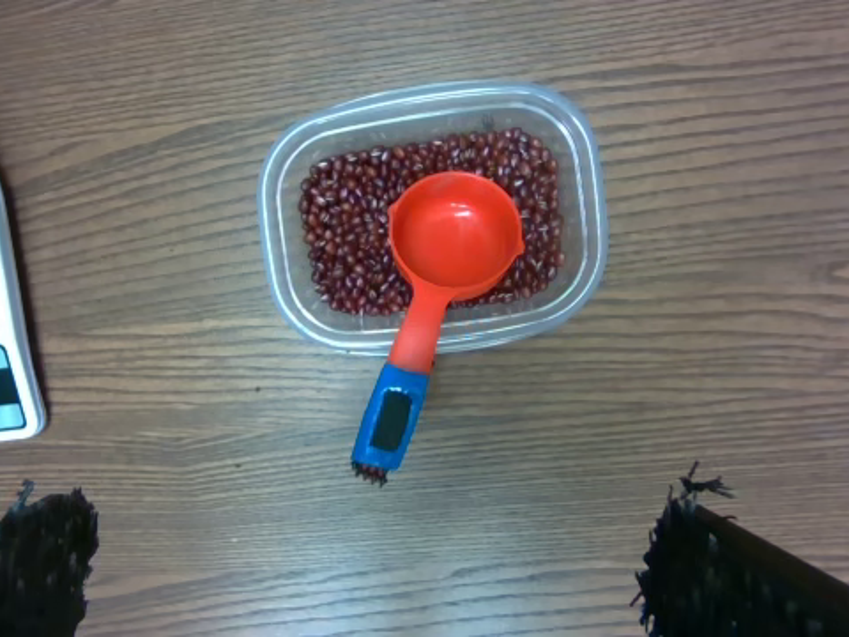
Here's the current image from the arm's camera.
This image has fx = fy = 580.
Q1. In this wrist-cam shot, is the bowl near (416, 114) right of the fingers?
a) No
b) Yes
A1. b

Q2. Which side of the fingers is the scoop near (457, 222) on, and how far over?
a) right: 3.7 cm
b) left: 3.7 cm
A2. a

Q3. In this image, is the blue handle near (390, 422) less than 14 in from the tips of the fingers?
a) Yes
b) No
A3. a

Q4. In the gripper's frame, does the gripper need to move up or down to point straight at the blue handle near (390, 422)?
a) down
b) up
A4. a

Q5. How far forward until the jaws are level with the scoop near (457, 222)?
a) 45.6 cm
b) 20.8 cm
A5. b

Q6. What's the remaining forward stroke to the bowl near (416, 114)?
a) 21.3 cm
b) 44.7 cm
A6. a

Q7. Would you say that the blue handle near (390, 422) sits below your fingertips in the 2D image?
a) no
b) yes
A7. a

